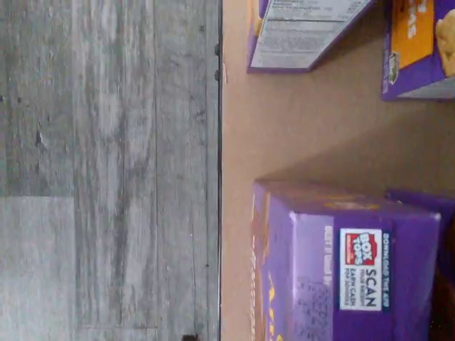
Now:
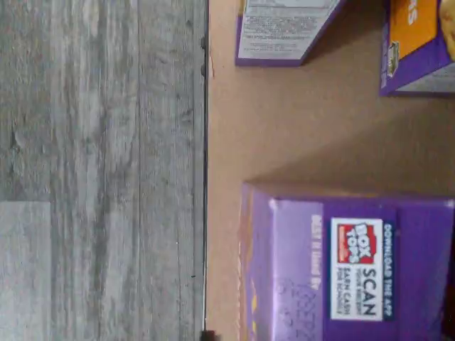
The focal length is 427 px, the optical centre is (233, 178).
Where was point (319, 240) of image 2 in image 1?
[330, 246]
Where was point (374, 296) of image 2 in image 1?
[374, 291]
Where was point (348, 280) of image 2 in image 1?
[354, 278]
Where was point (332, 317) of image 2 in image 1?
[341, 308]
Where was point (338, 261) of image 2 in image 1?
[346, 263]
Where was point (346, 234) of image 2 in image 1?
[352, 241]
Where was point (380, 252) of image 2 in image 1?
[380, 256]
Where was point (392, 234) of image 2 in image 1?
[389, 242]
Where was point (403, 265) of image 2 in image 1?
[398, 266]
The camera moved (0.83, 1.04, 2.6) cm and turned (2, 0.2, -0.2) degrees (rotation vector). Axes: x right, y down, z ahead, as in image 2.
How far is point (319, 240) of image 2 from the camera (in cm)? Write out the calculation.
In image 1: (330, 246)
Lens distortion: small
Without the rotation = (330, 246) rotated by (-2, -0.2, 0.2) degrees = (329, 262)
Shift in y = 262 - 240 = 22 px
Pixels from centre = 262 - 178 = 84 px
Depth = (focal length · move down - pixels from centre · move ahead) / shift = (427 · 1.04 - 84 · 2.6) / 22 = (444.08 - 218.4) / 22 = 225.68 / 22 = 10.3 cm
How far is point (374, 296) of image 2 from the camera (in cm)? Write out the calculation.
In image 1: (374, 291)
Lens distortion: small
Without the rotation = (374, 291) rotated by (-2, -0.2, 0.2) degrees = (373, 307)
Shift in y = 307 - 296 = 11 px
Pixels from centre = 307 - 178 = 129 px
Depth = (focal length · move down - pixels from centre · move ahead) / shift = (427 · 1.04 - 129 · 2.6) / 11 = (444.08 - 335.4) / 11 = 108.68 / 11 = 9.9 cm
